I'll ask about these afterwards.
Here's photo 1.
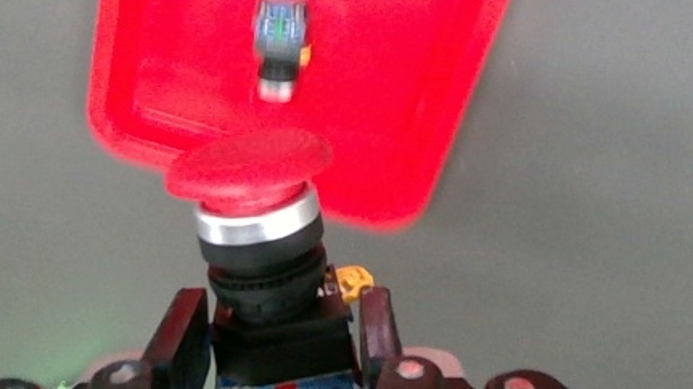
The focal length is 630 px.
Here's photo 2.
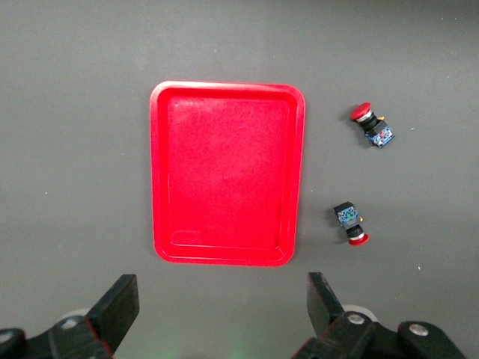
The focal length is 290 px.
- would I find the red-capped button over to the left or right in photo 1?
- Left.
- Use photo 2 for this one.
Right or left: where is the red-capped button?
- Right.
